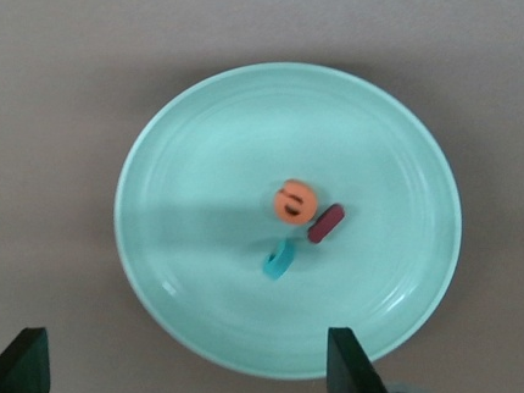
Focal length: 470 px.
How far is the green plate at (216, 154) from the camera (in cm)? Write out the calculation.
Physical size ≈ 19.7 cm
Opposite edges: (125, 272), (450, 168)
Size in the image = √((450 - 125)² + (272 - 168)²) = 341 px
Distance from the camera = focal length × physical size / size in the image = 470 × 19.7 / 341 = 27.2 cm
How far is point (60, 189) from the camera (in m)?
0.32
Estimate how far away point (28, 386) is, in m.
0.13
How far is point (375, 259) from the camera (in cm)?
28.8
